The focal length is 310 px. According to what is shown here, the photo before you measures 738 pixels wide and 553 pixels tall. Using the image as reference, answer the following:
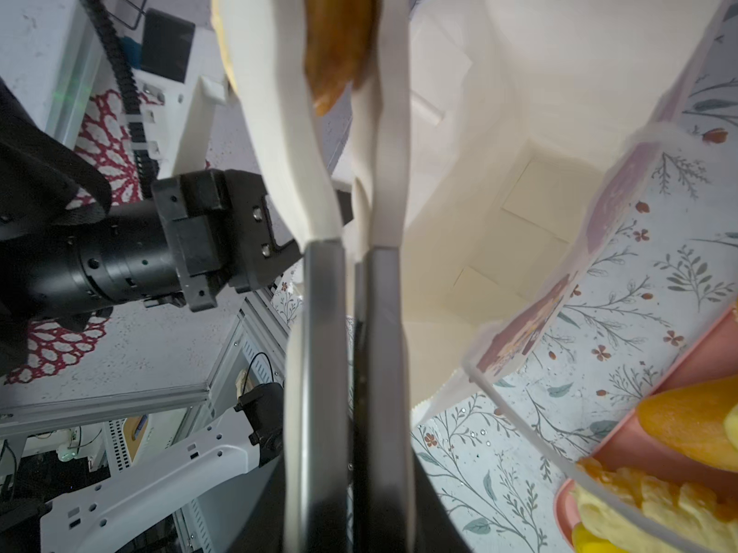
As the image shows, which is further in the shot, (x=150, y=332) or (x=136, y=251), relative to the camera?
(x=150, y=332)

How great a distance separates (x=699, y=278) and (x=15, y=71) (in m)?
0.709

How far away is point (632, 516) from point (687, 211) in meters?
0.252

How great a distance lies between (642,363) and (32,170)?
1.527ft

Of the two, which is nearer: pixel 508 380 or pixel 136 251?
pixel 136 251

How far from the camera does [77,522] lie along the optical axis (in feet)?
0.898

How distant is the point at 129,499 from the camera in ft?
0.973

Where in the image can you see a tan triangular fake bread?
[336, 47]

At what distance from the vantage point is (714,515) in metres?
0.239

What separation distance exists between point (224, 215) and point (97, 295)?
9.0 cm

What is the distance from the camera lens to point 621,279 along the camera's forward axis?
1.067 ft

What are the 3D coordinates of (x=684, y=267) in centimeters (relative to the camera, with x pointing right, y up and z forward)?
(28.7, 0.9, 30.2)

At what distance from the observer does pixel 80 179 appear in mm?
143

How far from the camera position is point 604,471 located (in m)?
0.281

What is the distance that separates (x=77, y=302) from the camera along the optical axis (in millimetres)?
169

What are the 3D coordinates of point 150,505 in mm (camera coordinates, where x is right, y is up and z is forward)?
(-225, -219, 307)

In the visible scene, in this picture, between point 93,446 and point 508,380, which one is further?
point 93,446

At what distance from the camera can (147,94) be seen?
16.3 cm
